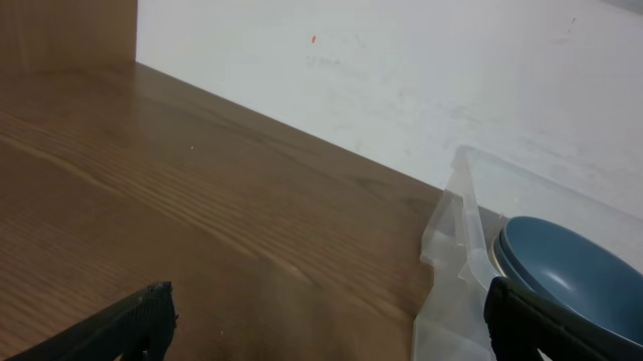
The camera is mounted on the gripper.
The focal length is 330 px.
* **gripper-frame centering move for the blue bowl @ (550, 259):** Right 10.4 inches and down 6.9 inches
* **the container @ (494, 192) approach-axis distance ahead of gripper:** 12.1 inches
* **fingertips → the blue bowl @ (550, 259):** 15.4 inches
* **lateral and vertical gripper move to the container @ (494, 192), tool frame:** Right 8.8 inches and down 5.1 inches
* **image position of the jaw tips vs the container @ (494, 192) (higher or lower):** Lower
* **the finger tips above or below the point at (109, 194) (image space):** Below
